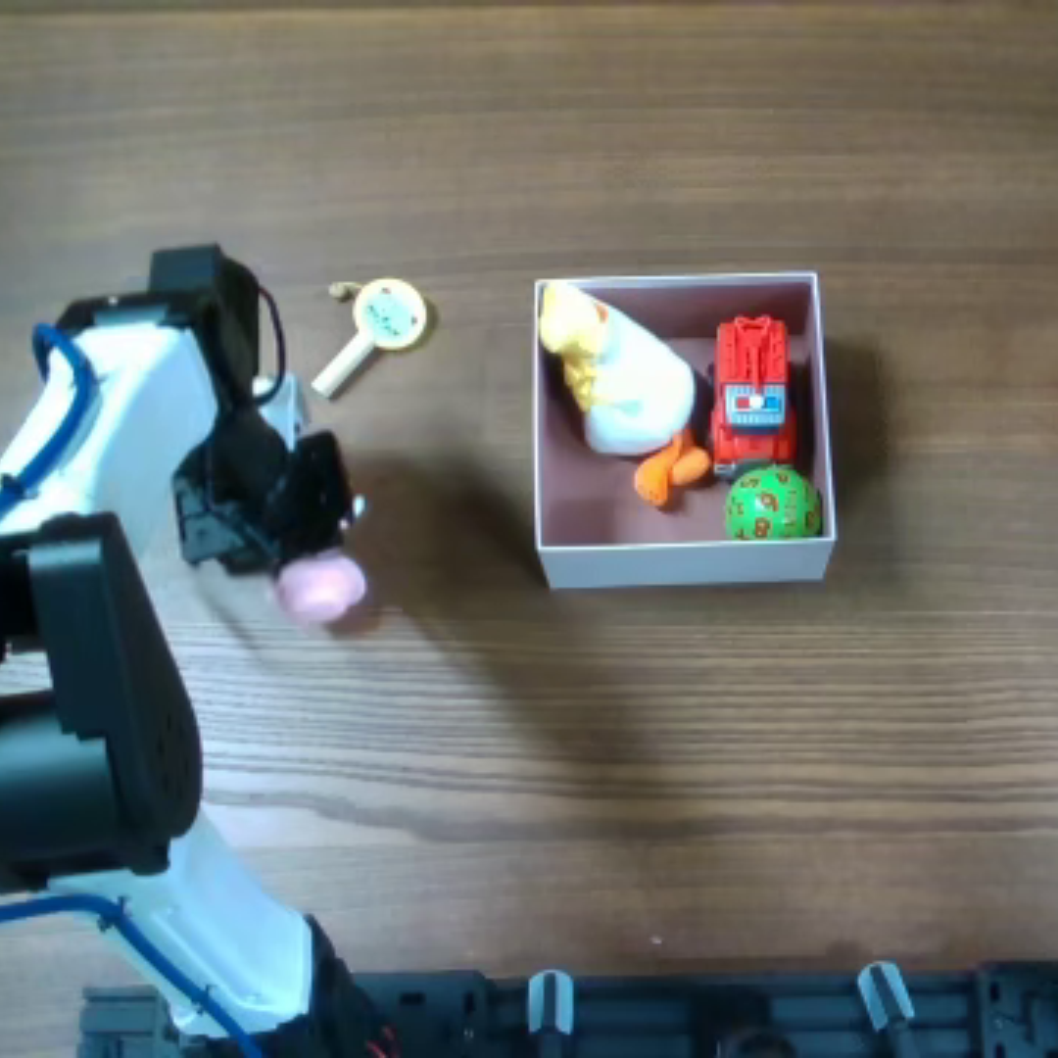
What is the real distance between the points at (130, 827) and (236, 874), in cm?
15.1
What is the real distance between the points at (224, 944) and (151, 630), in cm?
18.0
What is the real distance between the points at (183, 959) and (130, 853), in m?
0.115
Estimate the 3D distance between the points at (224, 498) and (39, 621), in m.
0.263
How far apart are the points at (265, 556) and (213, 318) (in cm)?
19.3
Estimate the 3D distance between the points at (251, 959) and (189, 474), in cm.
26.3
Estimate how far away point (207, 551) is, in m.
0.800
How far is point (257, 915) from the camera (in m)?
0.643
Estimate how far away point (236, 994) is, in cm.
63.2
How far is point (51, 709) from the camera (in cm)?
48.6
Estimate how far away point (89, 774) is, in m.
0.474
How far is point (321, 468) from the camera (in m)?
0.818
